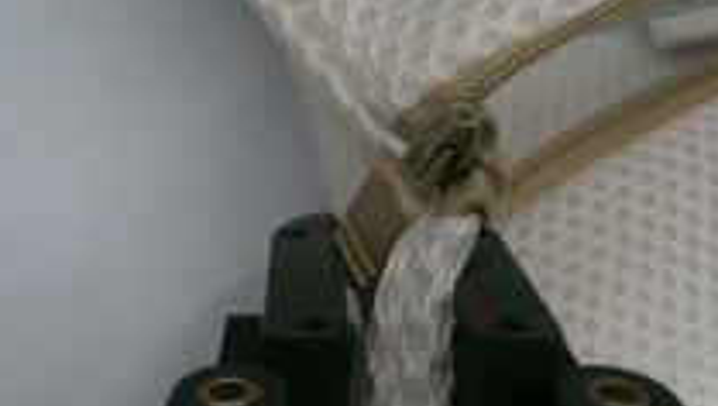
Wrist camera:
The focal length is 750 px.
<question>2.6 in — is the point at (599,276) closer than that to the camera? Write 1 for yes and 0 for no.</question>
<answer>0</answer>
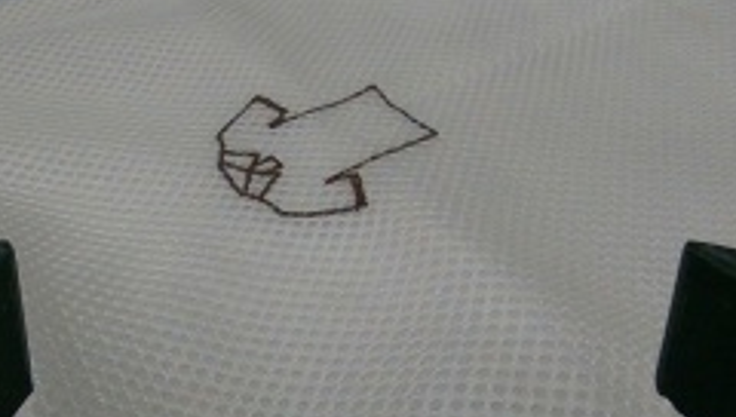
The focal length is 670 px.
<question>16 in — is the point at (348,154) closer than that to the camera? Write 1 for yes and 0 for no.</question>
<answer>1</answer>
